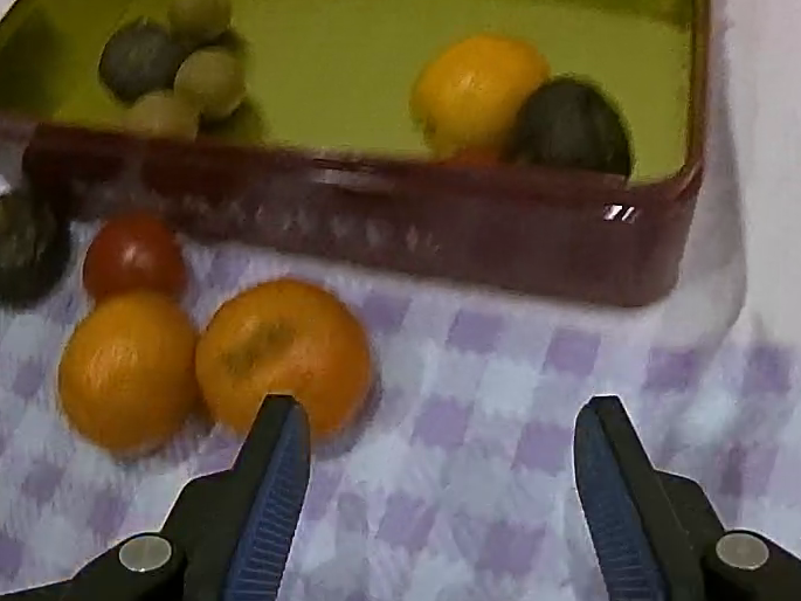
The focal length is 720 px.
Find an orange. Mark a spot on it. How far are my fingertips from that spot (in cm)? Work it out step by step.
Where the fingertips would meet: at (444, 429), depth: about 12.9 cm
Orange: at (278, 334), depth: about 15.9 cm
Forward = object depth - fingertip depth = 15.9 - 12.9 = 3.0 cm
Right of the fingertips: about -3.7 cm
Down from the fingertips: about -1.3 cm
Total distance = sqrt(forward^2 + right^2 + down^2) = sqrt(3.0^2 + (-3.7)^2 + (-1.3)^2) = 4.9 cm
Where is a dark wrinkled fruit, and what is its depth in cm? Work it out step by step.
Position in the image: (571, 124)
Opposite edges: (517, 117), (626, 131)
Apparent span = sqrt((626 - 517)^2 + (131 - 117)^2) = 110 px
Actual span: about 2.8 cm
Depth = focal length * actual span / apparent span = 720 * 2.8 / 110 = 18.3 cm
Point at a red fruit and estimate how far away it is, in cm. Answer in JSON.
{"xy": [136, 250], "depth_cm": 18.7}
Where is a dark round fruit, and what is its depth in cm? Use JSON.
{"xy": [142, 55], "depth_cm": 23.7}
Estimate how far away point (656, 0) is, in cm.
24.6
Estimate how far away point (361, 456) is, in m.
0.173
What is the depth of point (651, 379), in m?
0.173
